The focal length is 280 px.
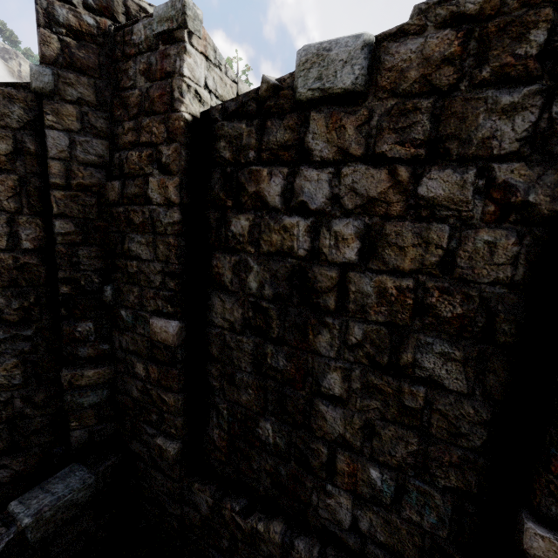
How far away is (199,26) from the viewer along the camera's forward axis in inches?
118

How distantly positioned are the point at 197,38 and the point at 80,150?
188cm

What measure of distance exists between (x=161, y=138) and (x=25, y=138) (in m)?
1.73

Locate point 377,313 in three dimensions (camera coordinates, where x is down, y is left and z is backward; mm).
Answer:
(318, -905, -2574)

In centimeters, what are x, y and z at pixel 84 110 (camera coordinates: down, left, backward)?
(-201, 232, -332)

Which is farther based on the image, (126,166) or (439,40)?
(126,166)

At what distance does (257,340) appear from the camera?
3211mm

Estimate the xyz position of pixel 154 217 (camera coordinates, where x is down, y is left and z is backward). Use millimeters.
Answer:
(-723, 1462, -3283)

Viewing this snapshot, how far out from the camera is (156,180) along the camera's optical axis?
3.21 meters

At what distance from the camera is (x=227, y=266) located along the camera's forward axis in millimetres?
3252

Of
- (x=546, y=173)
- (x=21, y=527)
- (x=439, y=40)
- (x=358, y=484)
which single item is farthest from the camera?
(x=21, y=527)

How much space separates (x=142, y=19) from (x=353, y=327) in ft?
13.2

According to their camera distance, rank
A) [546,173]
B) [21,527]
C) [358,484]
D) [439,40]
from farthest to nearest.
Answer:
[21,527], [358,484], [439,40], [546,173]

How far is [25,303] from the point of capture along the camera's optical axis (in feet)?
12.0

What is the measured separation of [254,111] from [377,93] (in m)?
1.23

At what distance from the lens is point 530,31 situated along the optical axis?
1.91 m

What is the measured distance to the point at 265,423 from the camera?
3.33m

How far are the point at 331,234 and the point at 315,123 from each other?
1.06 metres

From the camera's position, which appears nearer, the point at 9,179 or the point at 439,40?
the point at 439,40

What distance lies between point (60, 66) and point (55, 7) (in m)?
0.57

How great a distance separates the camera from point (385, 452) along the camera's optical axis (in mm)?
2719

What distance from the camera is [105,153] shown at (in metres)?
3.51

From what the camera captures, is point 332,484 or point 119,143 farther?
point 119,143
